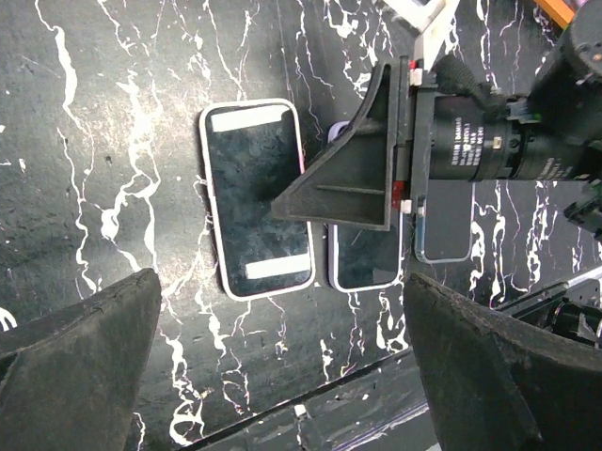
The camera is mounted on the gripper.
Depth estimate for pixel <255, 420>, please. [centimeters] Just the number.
34.7
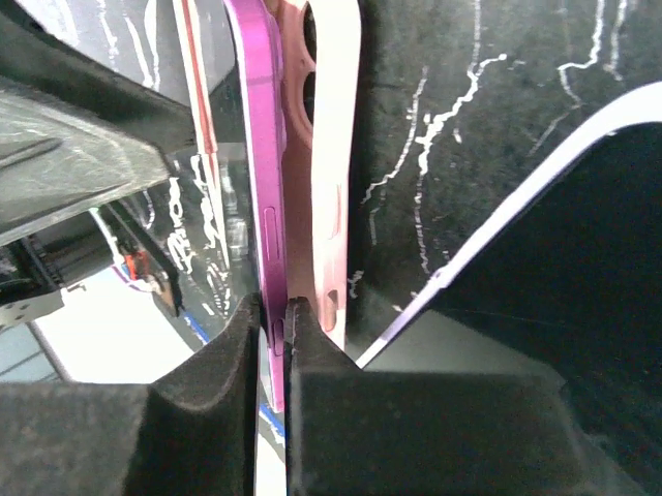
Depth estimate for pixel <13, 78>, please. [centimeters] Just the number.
16.8
